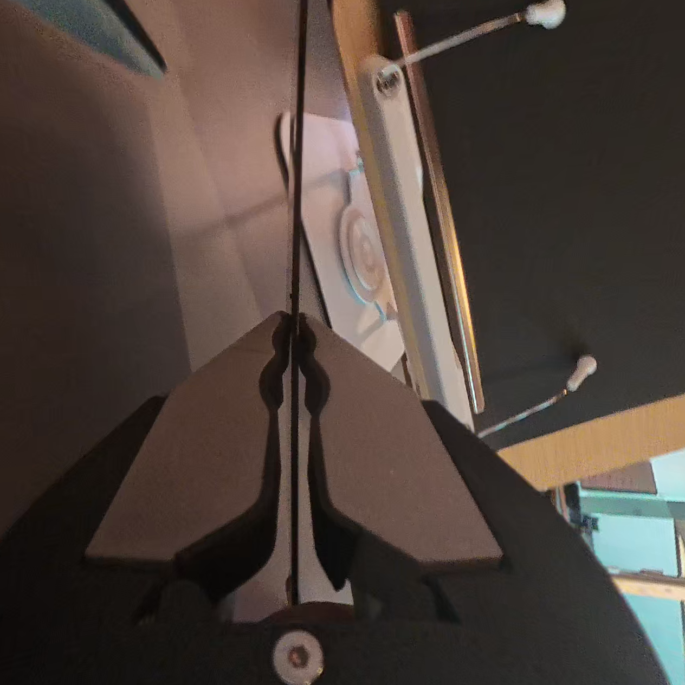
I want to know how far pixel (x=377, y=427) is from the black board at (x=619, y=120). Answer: 24.9 cm
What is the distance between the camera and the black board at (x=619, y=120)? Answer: 25.2 cm
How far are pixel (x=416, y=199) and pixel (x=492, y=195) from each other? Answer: 4.9 cm
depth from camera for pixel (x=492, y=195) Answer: 24.9 cm
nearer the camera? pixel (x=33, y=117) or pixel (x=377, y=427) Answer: pixel (x=377, y=427)
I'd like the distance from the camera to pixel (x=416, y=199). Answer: 22.6 cm
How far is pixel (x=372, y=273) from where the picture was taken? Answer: 39.5 cm
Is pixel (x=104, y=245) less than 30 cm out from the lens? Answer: yes
